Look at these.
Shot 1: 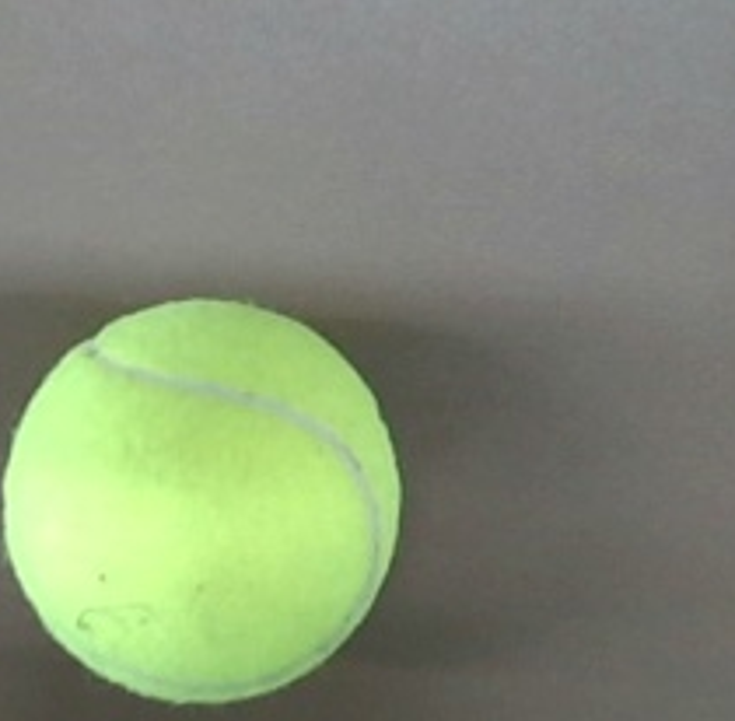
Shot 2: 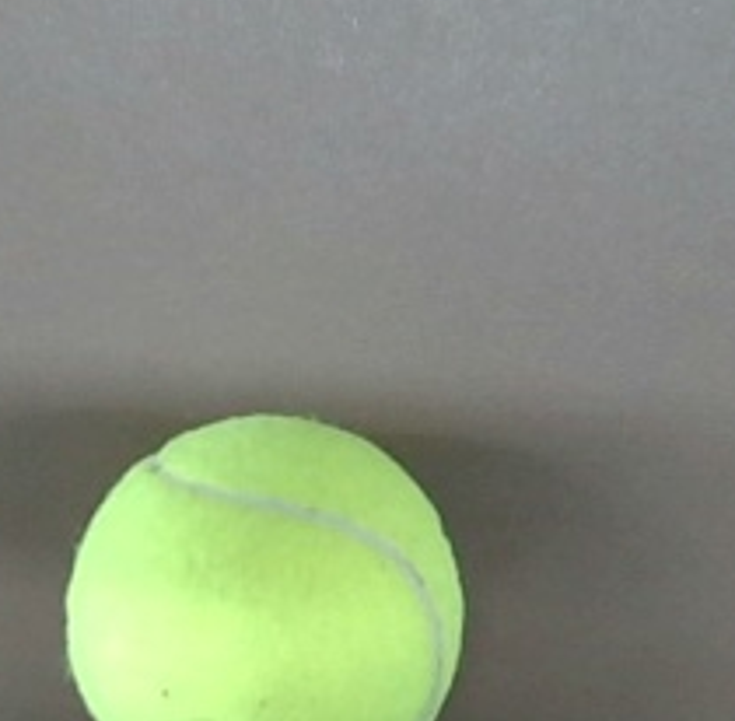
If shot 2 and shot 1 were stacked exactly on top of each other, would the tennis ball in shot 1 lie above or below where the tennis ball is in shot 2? above
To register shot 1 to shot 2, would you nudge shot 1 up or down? down
